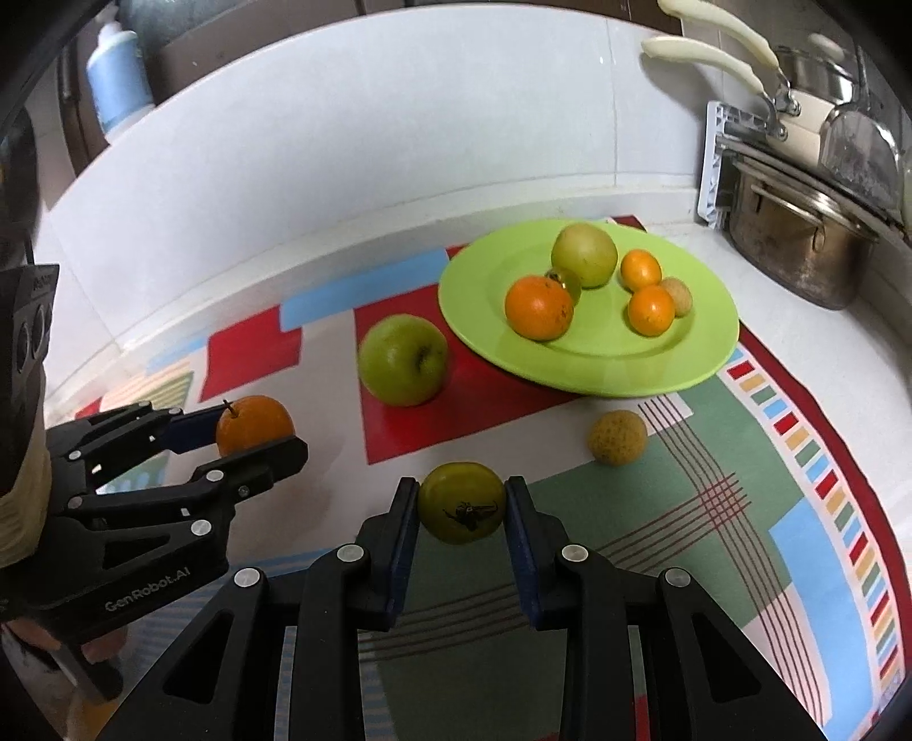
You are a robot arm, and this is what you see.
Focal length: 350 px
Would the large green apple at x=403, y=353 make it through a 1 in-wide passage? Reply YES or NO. NO.
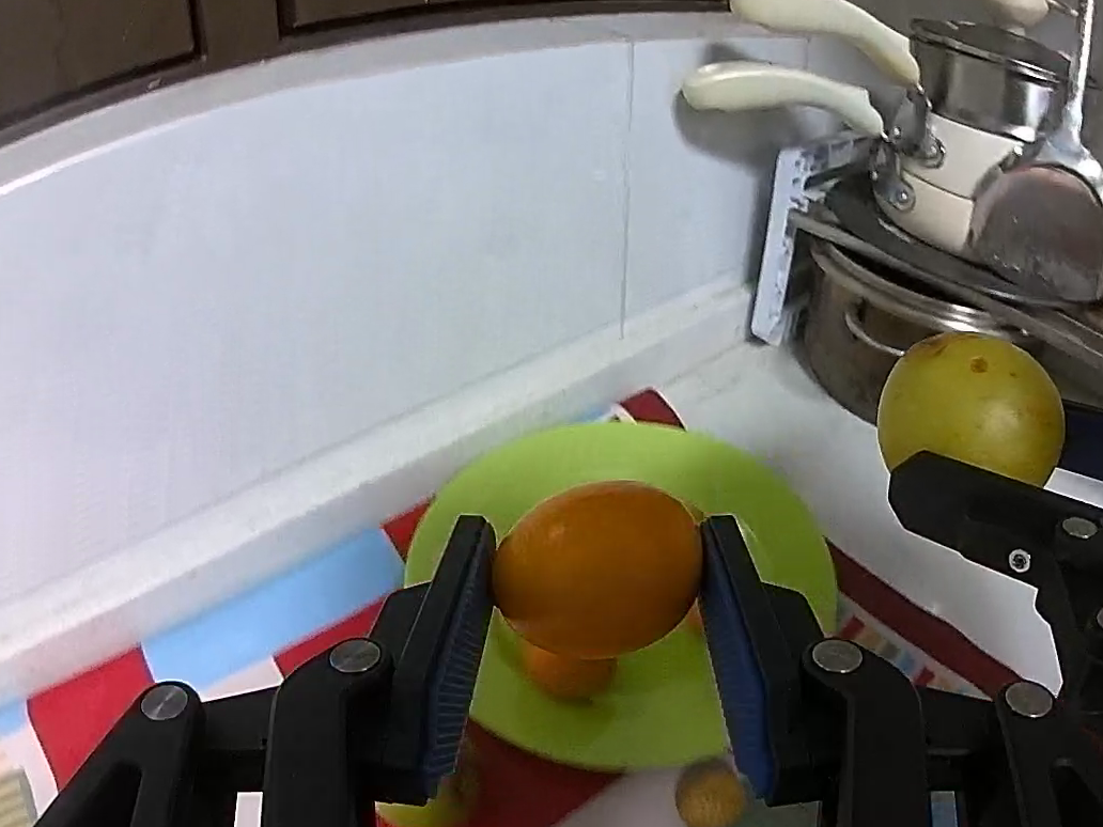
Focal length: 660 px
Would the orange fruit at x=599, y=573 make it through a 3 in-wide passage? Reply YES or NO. YES.
